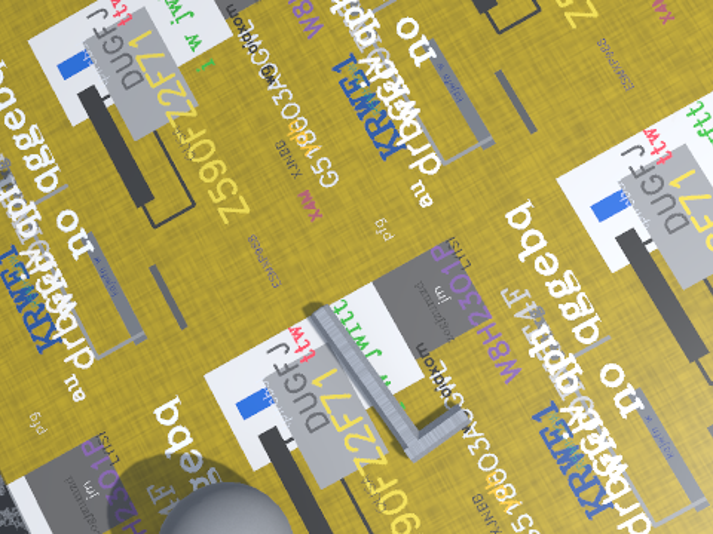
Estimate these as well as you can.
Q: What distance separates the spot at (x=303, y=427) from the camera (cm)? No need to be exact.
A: Around 38 centimetres
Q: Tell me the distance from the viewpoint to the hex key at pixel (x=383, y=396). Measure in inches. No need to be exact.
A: Around 15 inches
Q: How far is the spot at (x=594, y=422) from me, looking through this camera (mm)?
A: Around 375 millimetres
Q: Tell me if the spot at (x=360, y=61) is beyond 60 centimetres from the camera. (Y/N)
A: N
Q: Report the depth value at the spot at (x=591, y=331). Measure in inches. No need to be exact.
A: Around 15 inches
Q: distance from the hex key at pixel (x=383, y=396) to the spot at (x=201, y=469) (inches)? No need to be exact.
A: Around 3 inches
